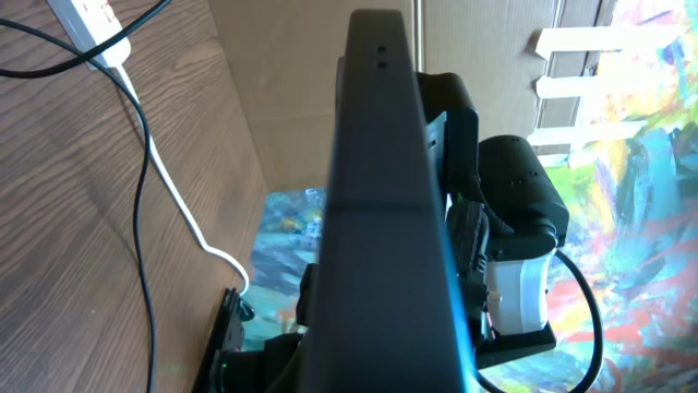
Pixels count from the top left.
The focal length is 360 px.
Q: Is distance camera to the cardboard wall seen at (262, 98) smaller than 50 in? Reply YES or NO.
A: YES.
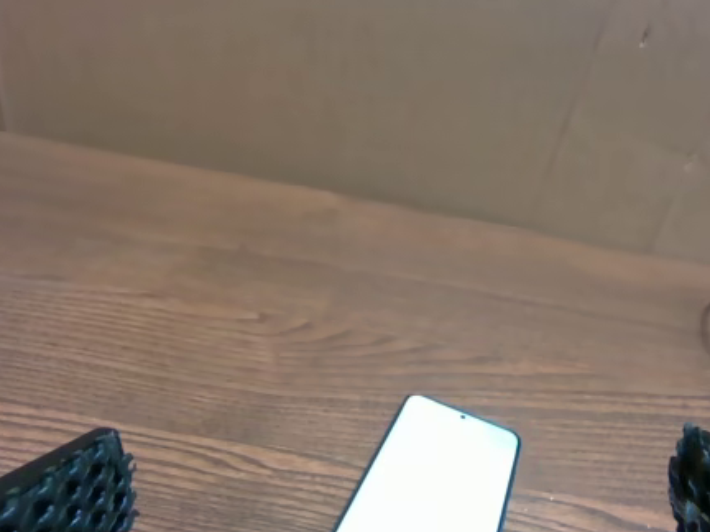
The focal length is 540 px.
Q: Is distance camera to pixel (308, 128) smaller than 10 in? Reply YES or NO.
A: NO.
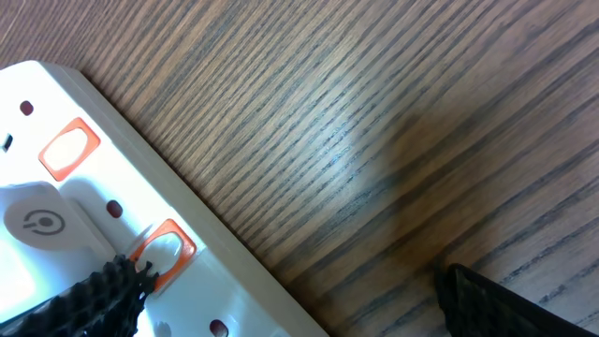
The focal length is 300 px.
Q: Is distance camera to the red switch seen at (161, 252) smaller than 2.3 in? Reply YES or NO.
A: NO.
